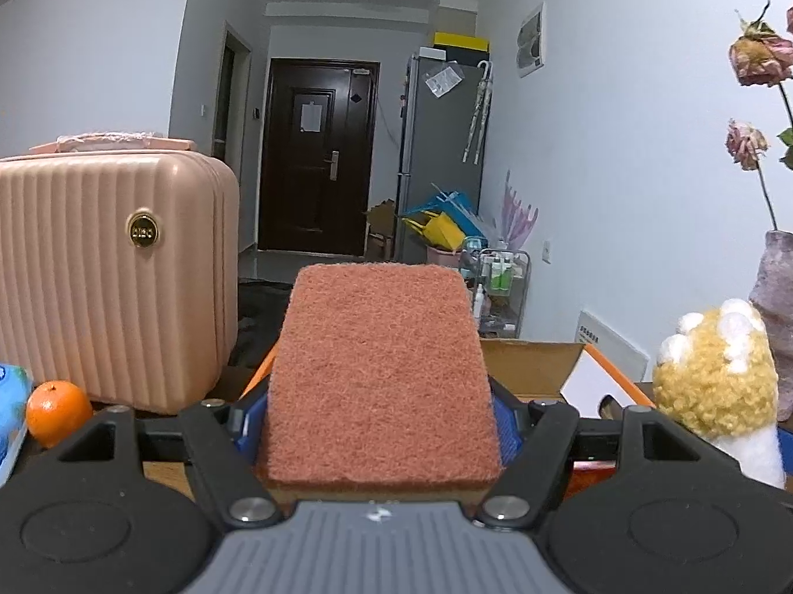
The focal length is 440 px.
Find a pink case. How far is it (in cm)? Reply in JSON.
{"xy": [64, 298], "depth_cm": 30.4}
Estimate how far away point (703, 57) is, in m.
0.731
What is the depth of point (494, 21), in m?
2.570
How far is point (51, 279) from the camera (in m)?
0.299
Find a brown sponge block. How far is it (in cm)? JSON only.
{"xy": [378, 409], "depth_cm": 12.0}
